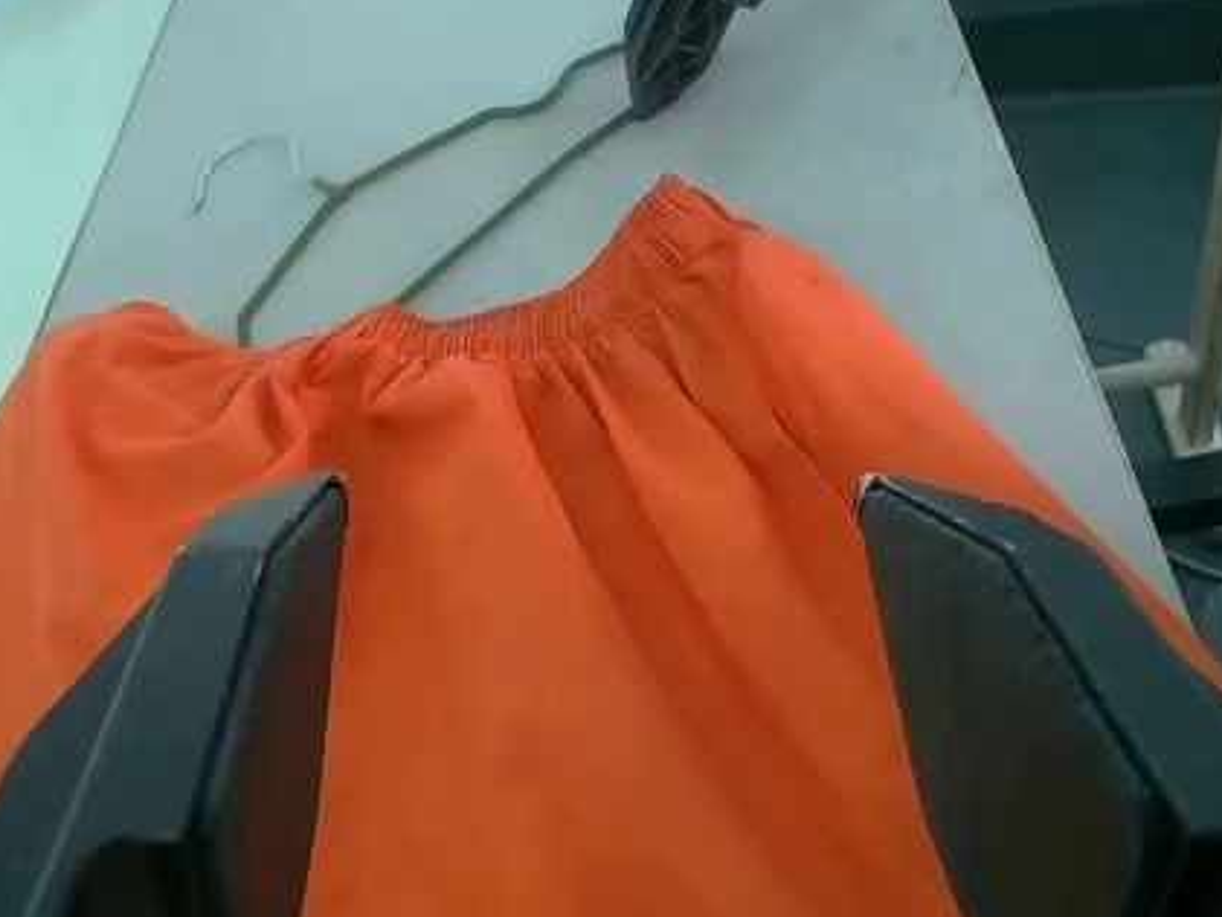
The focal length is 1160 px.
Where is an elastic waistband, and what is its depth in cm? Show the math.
Location: (677, 221)
Edge pixels: (411, 356), (729, 213)
Span in pixels = sqrt((729 - 411)^2 + (356 - 213)^2) = 349 px
Actual span ≈ 10.7 cm
Depth = focal length * actual span / span in pixels = 1160 * 10.7 / 349 = 35.6 cm
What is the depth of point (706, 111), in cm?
42.7
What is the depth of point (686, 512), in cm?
27.8
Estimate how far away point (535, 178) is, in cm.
43.5
